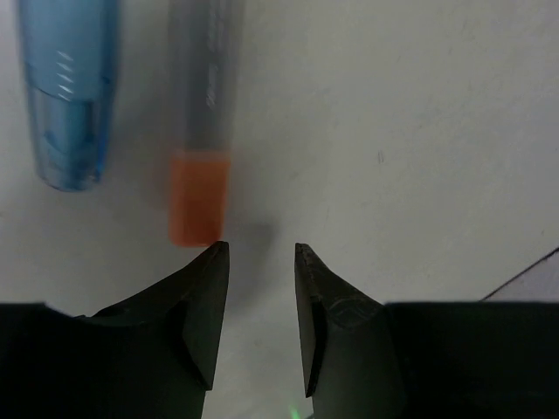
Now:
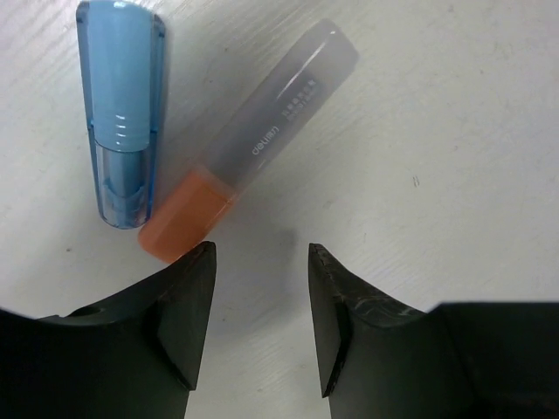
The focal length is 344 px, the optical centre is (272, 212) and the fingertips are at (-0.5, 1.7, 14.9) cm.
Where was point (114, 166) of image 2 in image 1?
[56, 116]
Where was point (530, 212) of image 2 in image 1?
[480, 195]
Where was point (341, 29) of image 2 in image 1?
out of view
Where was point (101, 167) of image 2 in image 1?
[39, 116]
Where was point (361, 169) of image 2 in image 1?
[327, 141]
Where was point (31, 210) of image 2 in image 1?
out of view
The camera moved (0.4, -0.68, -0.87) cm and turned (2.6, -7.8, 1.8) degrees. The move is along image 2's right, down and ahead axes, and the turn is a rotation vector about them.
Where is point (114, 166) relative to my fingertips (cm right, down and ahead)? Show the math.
Match in image 1: (56, 116)
Lens distortion: small
Without the rotation = (56, 116) rotated by (-2.6, 7.8, -1.8) degrees = (116, 144)
Shift in y = 144 - 166 = -22 px
Pixels from centre = 144 - 212 = -68 px
Depth = (focal length · move down - pixels from centre · move ahead) / shift = (344 · (-0.68) - (-68) · (-0.87)) / (-22) = (-233.92 - 59.16) / (-22) = -293.08 / (-22) = 13.3 cm
Right of the camera = (x - centre x) · depth / focal length = (114 - 272) · 13.3 / 344 = -6.1 cm
Down from the camera = (y - centre y) · depth / focal length = (166 - 212) · 13.3 / 344 = -1.8 cm
Offset = (right, down, depth) - fingertips = (-6.1, -1.8, 13.3) - (-0.5, 1.7, 14.9) = (-5.6, -3.5, -1.6) cm
Is that point where the fingertips would close? no
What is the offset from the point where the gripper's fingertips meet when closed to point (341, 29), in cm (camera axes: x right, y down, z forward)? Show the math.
Match in image 1: out of view, so can't triangulate
Depth by eye ≈ 13.5 cm
Right of the camera = (x - centre x) · depth / focal length = (341 - 272) · 13.5 / 344 = 2.7 cm
Down from the camera = (y - centre y) · depth / focal length = (29 - 212) · 13.5 / 344 = -7.2 cm
Offset = (right, down, depth) - fingertips = (2.7, -7.2, 13.5) - (-0.5, 1.7, 14.9) = (3.2, -8.9, -1.4) cm
Is that point where the fingertips would close? no
